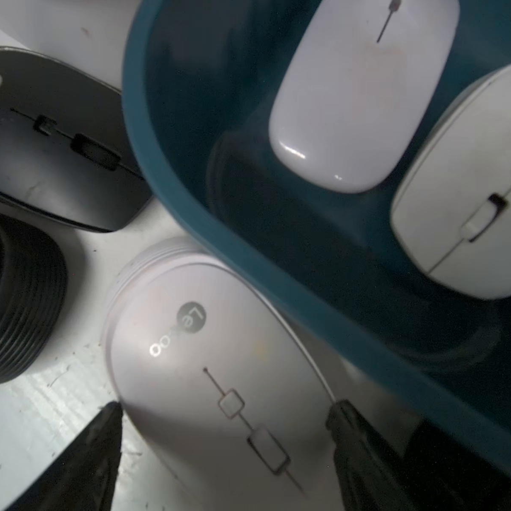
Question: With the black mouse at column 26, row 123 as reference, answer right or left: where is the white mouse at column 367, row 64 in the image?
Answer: Right

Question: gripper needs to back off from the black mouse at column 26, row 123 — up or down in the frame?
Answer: Down

